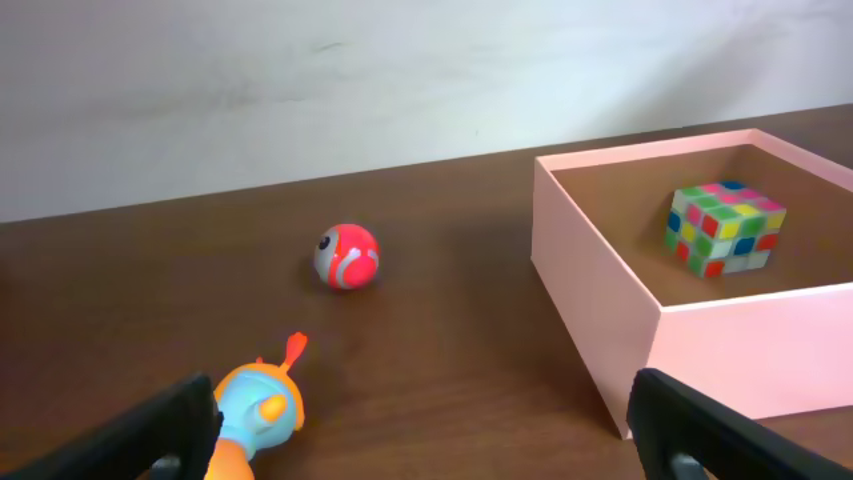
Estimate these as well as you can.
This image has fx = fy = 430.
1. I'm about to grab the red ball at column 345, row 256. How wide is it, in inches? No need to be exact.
2 inches
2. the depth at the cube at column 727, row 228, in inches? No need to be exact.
13 inches
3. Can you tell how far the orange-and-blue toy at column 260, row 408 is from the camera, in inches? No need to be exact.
10 inches
